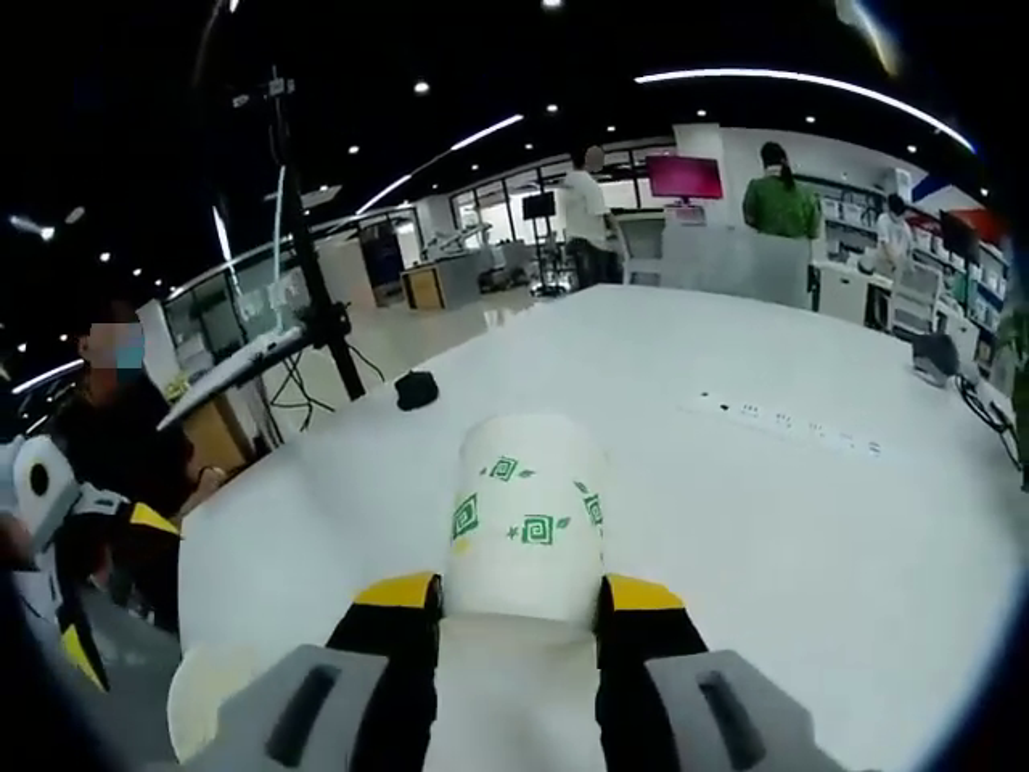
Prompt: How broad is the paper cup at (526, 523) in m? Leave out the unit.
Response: 0.050

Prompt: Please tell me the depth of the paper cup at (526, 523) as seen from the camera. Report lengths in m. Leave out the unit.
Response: 0.095

